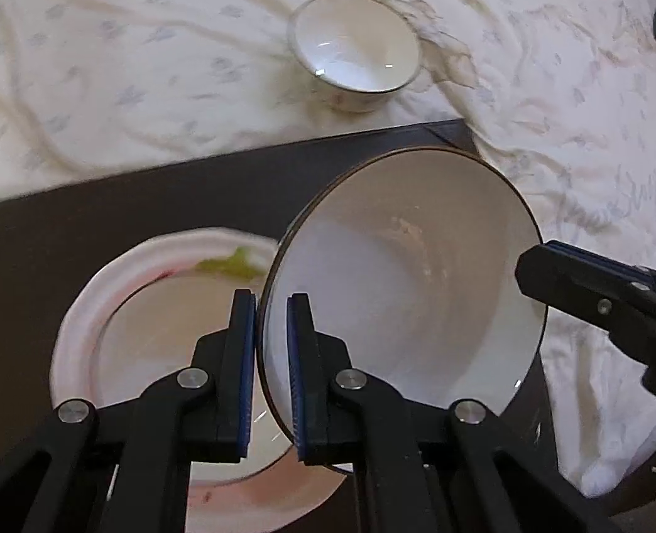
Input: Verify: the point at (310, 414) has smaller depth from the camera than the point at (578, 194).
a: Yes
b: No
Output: a
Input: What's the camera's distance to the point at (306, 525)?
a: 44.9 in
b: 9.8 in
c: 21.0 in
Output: b
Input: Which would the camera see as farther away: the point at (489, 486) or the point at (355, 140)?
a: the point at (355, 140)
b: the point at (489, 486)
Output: a
